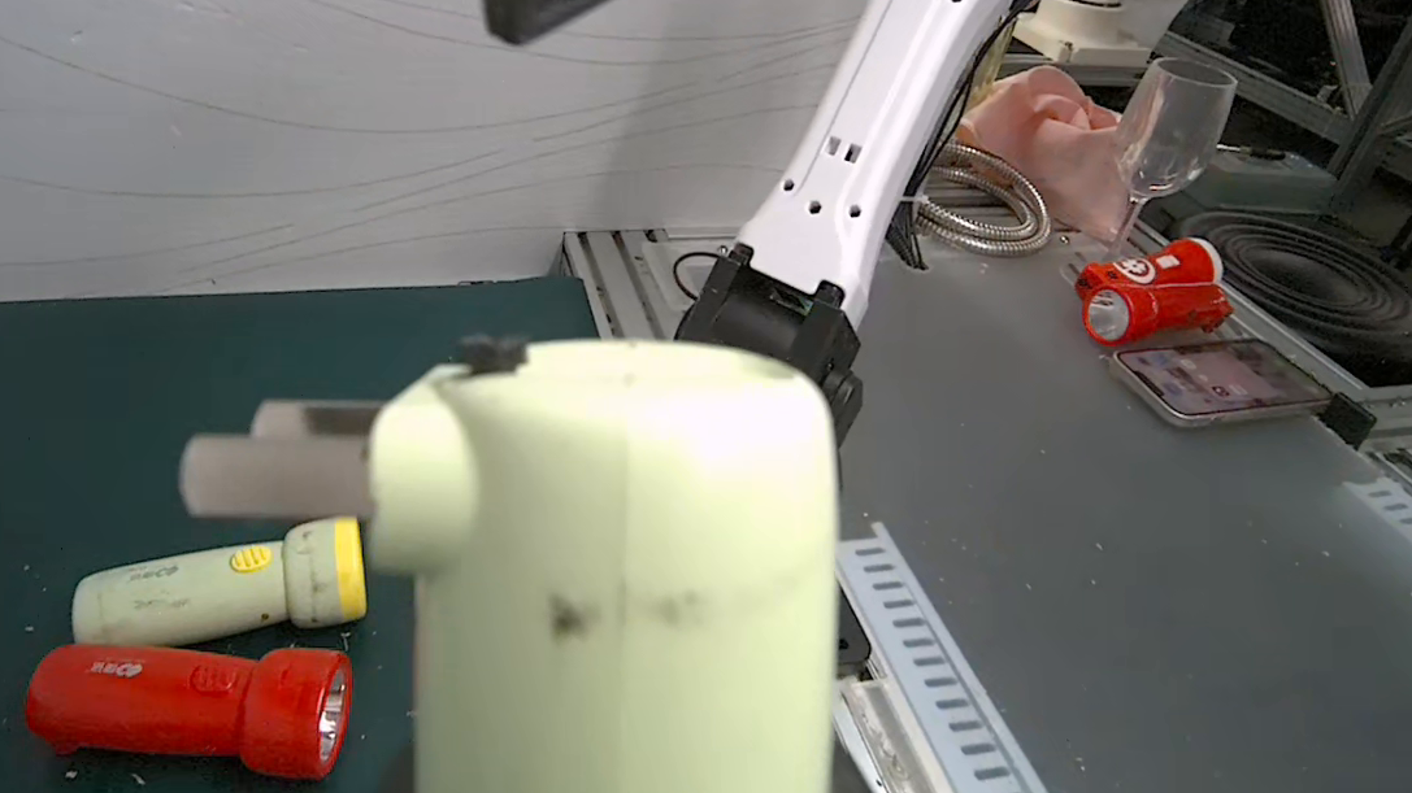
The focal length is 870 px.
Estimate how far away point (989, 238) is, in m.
0.781
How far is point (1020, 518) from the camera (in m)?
0.518
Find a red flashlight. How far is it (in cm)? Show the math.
Pixel: (112, 696)
Opposite edges: (28, 688), (345, 717)
Size in the image = sqrt((345 - 28)**2 + (717 - 688)**2) = 318 px
Actual size ~ 12.6 cm
Distance from the camera = focal length * actual size / size in the image = 870 * 12.6 / 318 = 34.5 cm
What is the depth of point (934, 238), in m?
0.793
